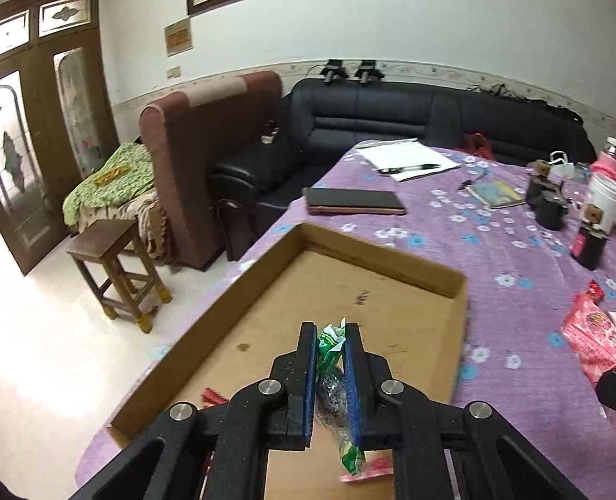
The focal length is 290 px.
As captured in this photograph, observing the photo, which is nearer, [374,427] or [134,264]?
[374,427]

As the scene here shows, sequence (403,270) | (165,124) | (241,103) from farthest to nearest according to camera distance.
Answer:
1. (241,103)
2. (165,124)
3. (403,270)

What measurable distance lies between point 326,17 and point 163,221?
152.7 cm

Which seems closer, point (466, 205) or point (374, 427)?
point (374, 427)

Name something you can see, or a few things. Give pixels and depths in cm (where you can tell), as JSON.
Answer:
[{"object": "shallow cardboard box", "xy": [453, 279], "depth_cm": 27.5}, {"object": "wooden stool", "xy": [116, 260]}, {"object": "green-wrapped candy", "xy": [331, 354], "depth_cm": 10.8}]

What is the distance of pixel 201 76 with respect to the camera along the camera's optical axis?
186.6 centimetres

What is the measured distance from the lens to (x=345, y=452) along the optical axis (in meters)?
0.09

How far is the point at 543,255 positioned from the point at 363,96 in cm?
132.7

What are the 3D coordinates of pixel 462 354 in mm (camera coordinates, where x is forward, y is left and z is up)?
(233, -146, -100)

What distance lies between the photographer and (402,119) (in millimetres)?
1324

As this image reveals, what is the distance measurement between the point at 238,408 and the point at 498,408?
0.24 m

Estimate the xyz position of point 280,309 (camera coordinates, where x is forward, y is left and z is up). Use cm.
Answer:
(28.8, 2.9, -6.1)

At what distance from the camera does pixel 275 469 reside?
163 mm

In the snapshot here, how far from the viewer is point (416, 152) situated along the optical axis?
631mm

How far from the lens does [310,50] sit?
1.51 meters

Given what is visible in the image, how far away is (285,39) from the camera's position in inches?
59.37

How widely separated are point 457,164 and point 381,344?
515 mm

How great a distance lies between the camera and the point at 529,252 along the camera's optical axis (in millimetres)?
333
